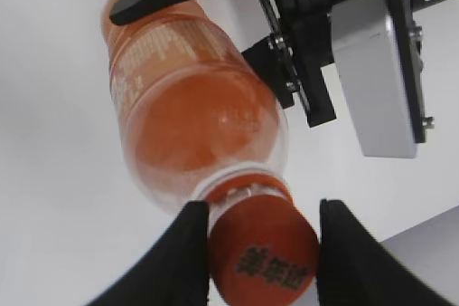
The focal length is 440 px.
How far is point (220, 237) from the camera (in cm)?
11.1
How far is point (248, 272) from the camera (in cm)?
10.8
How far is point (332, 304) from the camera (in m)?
0.105
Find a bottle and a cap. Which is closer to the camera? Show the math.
Bottle: at (196, 117), depth ≈ 15.3 cm
Cap: at (265, 257), depth ≈ 10.8 cm
Depths: 10.8 < 15.3
Answer: cap
